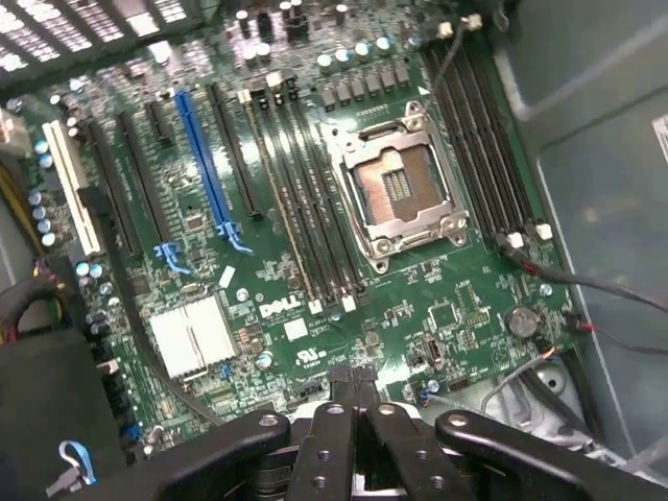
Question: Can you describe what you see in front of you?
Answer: I see the inside of an open desktop computer, with a large green Dell motherboard filling most of the view. It has a processor socket with a metal frame, long dark slots on both sides of it, a blue slot and a pale finned block. Several cables run around the edges, and my black gripper reaches in from the bottom.

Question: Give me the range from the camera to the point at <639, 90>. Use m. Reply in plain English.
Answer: Depth: 0.186 metres.

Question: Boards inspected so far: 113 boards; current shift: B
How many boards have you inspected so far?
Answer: I have inspected 113 boards so far.

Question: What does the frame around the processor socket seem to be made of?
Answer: It seems to be made of silvery metal.

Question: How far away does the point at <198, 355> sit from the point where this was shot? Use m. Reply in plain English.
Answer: Its depth is about 0.262 metres.

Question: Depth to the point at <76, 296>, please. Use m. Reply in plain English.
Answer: Around 0.259 metres.

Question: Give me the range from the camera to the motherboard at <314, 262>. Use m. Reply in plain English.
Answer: Depth: 0.271 metres.

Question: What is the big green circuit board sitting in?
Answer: It is sitting inside a grey computer case.

